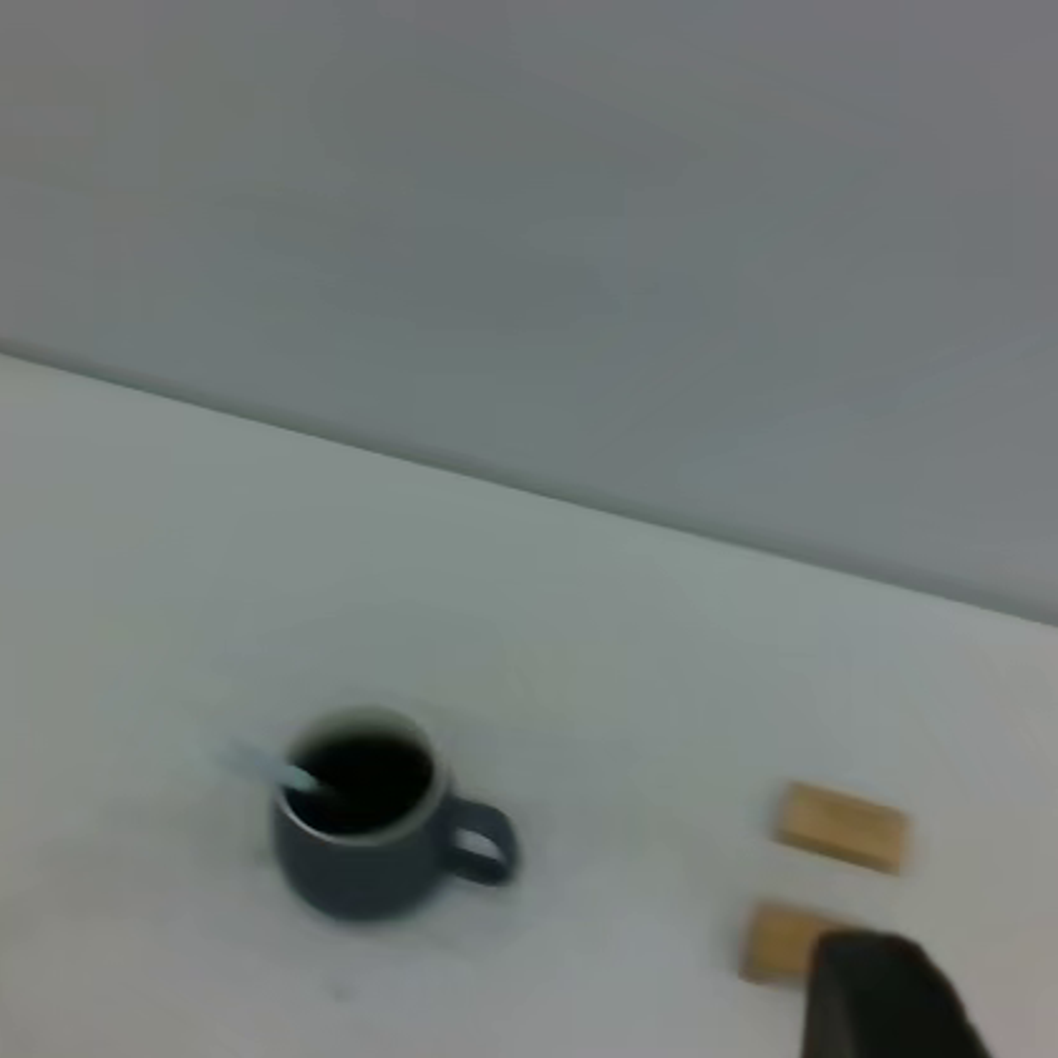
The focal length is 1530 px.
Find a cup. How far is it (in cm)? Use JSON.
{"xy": [369, 845], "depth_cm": 68.8}
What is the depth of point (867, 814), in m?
0.761
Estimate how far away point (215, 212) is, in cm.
85.2
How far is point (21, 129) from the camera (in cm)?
86.2
